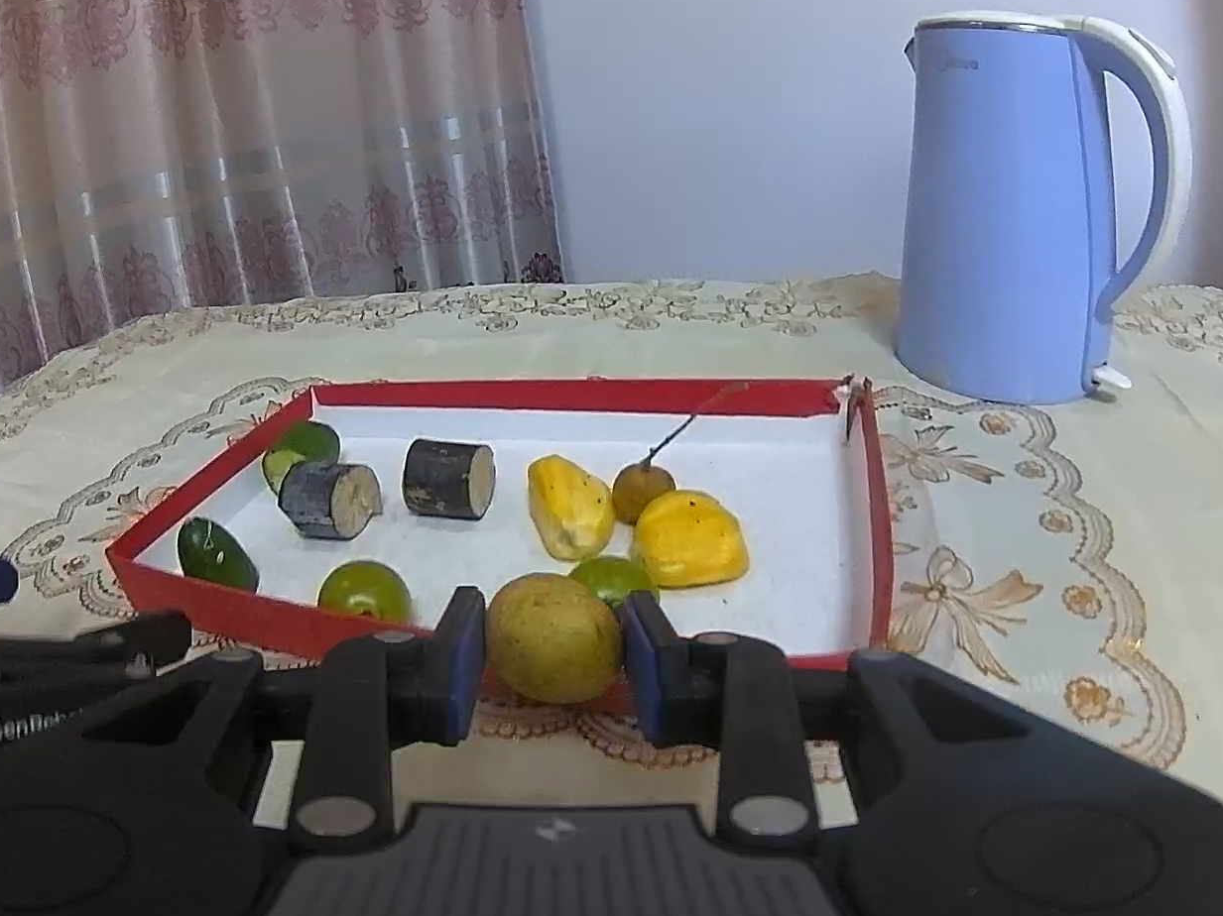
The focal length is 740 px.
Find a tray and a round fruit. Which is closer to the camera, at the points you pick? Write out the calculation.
Tray: pixel (787, 451), depth ≈ 35.6 cm
Round fruit: pixel (550, 634), depth ≈ 12.9 cm
Comparison: 12.9 < 35.6
Closer: round fruit
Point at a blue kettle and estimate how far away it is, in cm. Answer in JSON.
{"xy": [1013, 286], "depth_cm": 36.3}
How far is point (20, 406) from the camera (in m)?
0.612
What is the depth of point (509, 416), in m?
0.403
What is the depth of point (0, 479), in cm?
45.4
